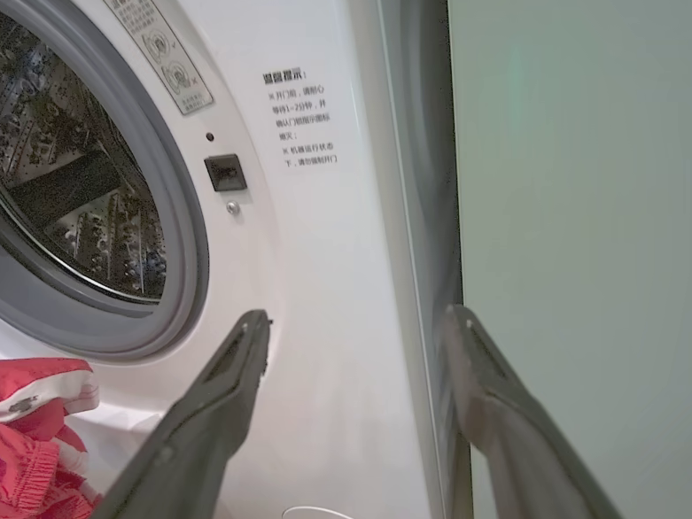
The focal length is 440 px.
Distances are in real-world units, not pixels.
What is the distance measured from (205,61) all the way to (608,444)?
34.1cm

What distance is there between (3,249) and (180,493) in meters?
0.51

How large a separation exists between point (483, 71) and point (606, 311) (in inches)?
5.66

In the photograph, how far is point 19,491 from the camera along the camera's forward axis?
0.27 metres

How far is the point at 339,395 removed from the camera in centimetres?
32.0

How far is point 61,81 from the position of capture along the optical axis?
0.58 m

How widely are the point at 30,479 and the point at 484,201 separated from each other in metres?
0.33

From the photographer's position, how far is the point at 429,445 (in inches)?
13.34

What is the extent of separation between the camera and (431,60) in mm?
204

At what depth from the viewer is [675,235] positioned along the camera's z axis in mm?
200

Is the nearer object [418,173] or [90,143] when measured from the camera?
[418,173]

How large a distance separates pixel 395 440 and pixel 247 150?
237 millimetres

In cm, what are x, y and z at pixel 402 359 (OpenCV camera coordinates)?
(3.7, 6.5, 28.2)

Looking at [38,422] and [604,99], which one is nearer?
[604,99]

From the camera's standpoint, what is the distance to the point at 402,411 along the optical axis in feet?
1.02

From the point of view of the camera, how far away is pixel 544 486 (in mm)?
62

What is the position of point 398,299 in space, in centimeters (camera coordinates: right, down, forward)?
(3.1, 2.5, 26.0)

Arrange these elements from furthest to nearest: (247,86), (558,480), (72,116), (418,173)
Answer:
(72,116) → (418,173) → (247,86) → (558,480)

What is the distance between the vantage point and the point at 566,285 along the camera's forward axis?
0.23 metres

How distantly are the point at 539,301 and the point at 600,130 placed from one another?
0.316ft

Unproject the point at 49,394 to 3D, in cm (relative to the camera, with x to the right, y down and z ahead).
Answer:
(-20.7, 9.5, 30.2)

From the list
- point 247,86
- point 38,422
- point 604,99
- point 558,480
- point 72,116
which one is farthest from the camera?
point 72,116

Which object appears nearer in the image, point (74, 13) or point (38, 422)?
point (74, 13)
